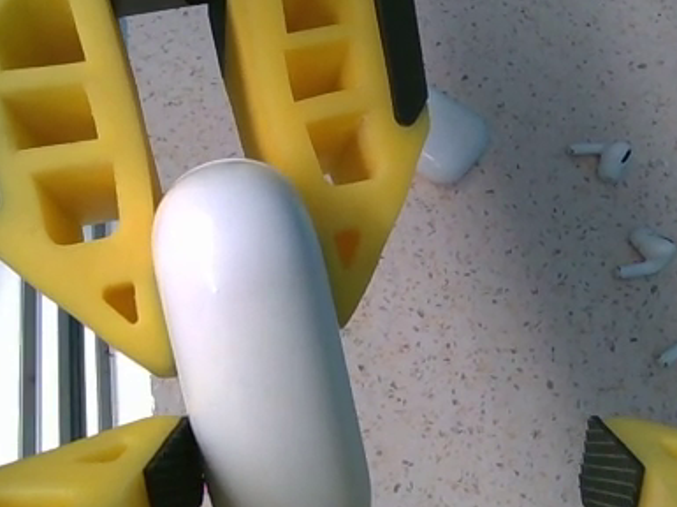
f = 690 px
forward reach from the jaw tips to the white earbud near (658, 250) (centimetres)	22.9
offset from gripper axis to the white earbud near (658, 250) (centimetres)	13.6 to the right, 10.4 down
